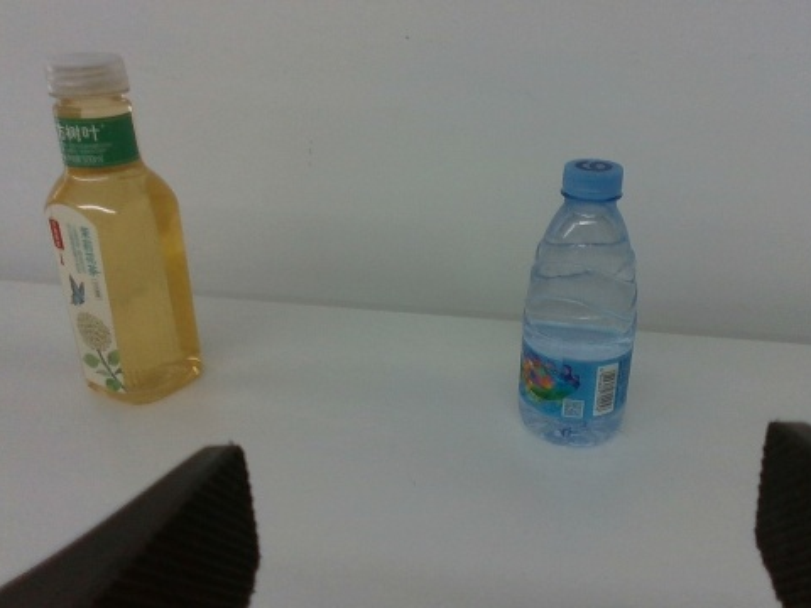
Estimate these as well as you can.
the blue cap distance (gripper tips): 32.9cm
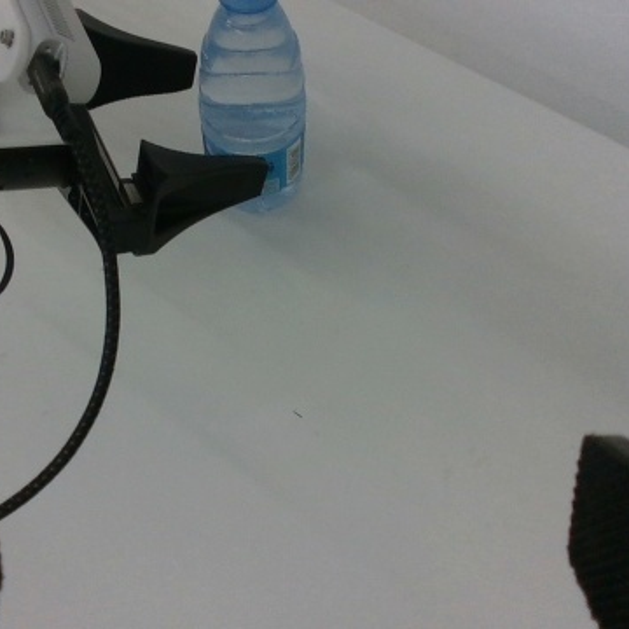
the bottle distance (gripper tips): 37.1cm
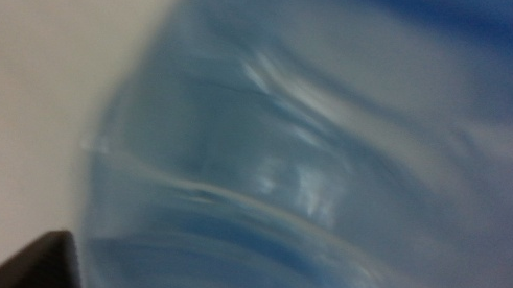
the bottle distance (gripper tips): 8.0cm
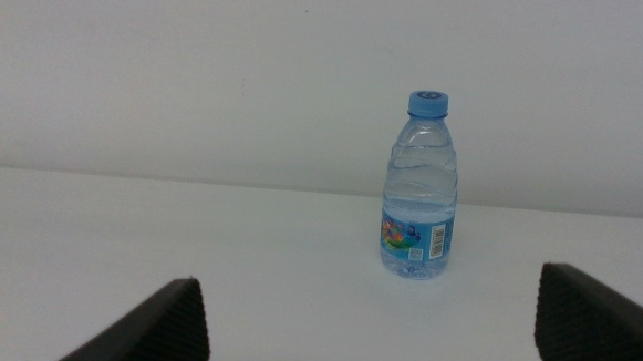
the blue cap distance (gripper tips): 33.8cm
